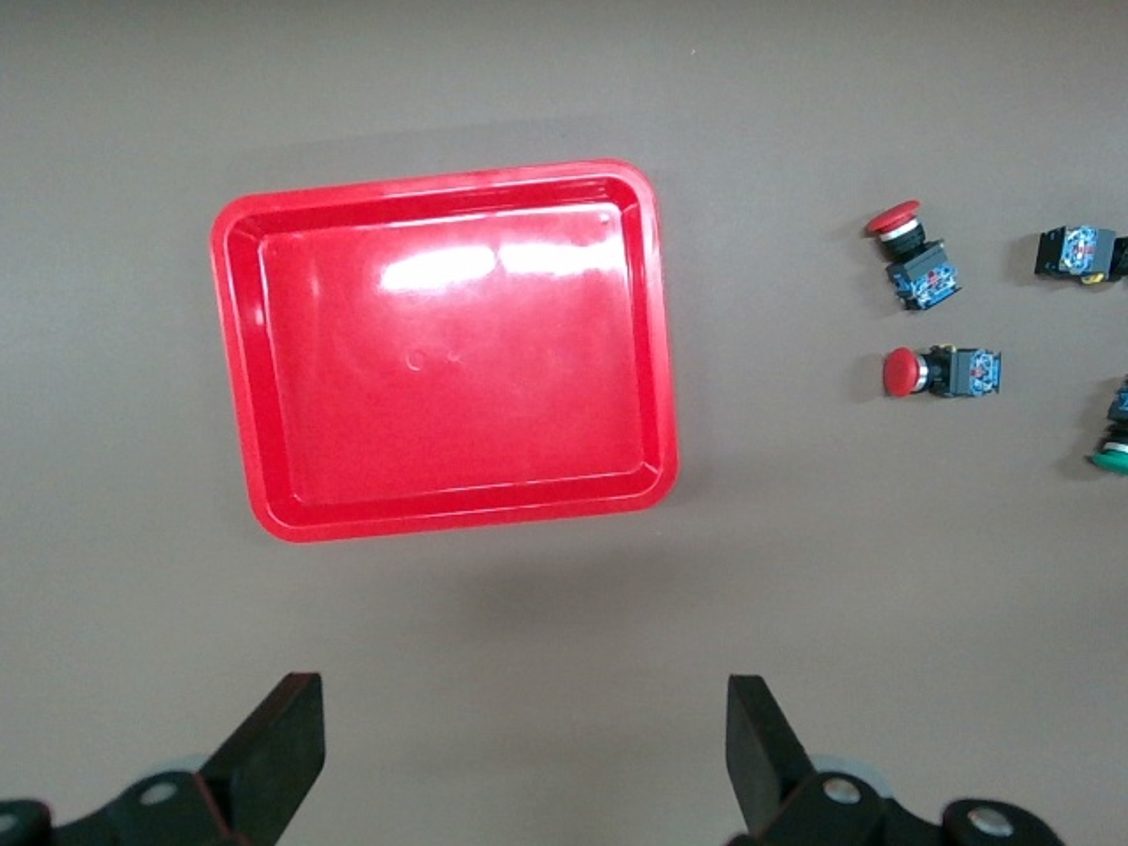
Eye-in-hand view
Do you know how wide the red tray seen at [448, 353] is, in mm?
327mm

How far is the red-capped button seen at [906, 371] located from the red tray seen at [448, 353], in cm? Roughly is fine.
35cm

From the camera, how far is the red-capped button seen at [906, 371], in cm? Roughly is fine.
52cm

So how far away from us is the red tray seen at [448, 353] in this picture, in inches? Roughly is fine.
21in

